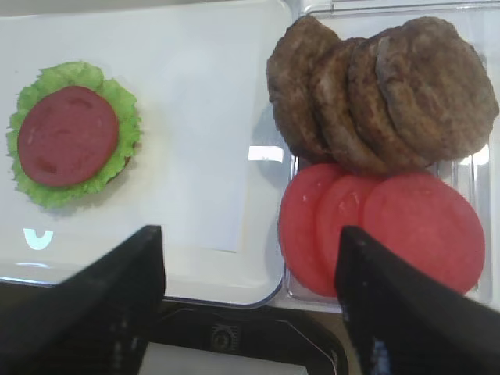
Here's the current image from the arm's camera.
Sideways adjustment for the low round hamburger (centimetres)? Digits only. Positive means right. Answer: -13.5
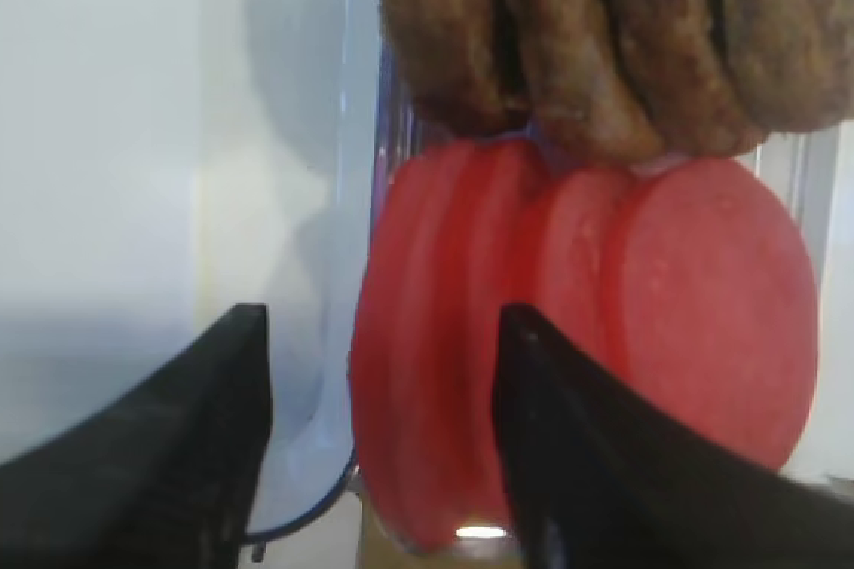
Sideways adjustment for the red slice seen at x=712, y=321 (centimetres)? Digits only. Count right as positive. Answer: 7.7
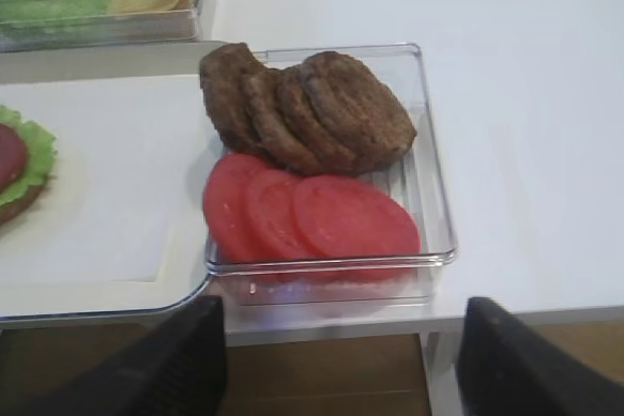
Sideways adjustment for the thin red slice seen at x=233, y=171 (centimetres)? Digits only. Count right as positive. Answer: -6.2
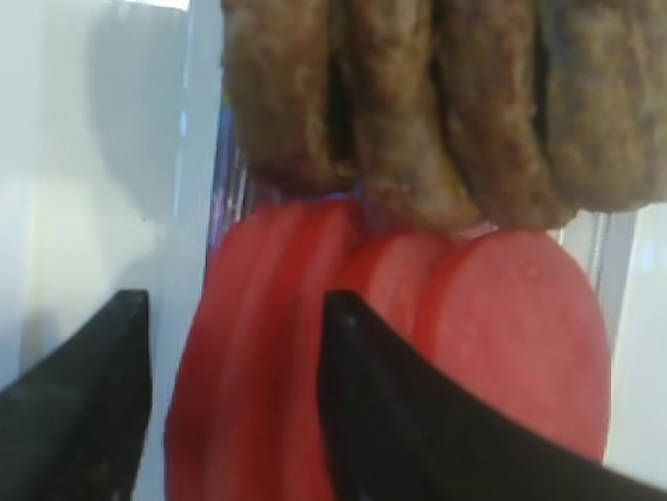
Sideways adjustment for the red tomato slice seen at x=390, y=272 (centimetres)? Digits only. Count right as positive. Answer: 3.3
